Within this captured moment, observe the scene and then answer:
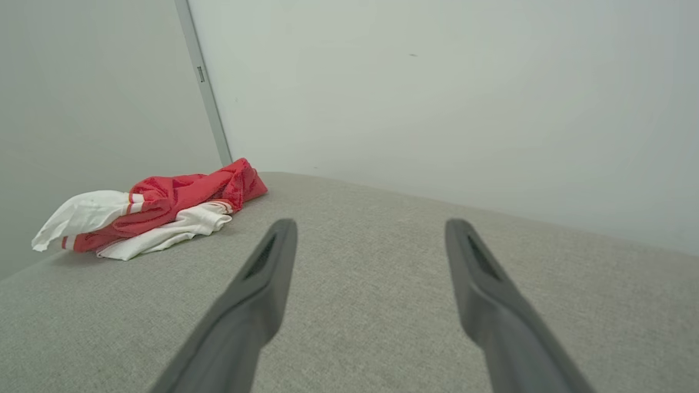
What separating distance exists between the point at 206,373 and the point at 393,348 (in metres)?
0.20

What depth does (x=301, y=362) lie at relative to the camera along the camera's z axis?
24.7cm

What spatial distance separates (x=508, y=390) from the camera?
65 millimetres

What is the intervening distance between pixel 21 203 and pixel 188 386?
0.90 meters

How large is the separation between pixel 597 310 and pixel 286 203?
0.37 meters

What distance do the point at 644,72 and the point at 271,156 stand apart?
75.5cm

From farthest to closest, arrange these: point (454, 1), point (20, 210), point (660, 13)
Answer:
point (20, 210) → point (454, 1) → point (660, 13)

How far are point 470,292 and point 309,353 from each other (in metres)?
0.20

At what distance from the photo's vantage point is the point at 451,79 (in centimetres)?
56.3

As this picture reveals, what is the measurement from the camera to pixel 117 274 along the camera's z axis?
39.5 centimetres

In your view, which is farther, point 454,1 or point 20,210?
point 20,210

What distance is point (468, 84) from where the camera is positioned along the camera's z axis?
1.799ft

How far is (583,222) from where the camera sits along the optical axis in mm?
505

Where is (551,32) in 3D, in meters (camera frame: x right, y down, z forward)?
(0.251, -0.205, 0.455)

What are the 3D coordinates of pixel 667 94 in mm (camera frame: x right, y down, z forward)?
(359, -116, 400)

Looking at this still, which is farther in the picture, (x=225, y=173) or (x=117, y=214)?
(x=225, y=173)

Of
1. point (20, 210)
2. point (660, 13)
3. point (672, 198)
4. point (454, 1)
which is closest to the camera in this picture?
point (660, 13)

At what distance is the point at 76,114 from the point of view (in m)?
0.78

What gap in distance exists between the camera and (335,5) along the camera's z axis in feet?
2.14

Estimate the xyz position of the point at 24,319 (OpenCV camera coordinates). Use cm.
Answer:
(-30.9, 11.7, 35.3)

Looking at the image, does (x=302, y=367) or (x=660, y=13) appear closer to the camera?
(x=302, y=367)

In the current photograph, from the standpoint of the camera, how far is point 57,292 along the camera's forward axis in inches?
15.24

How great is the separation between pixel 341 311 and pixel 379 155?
1.508 ft
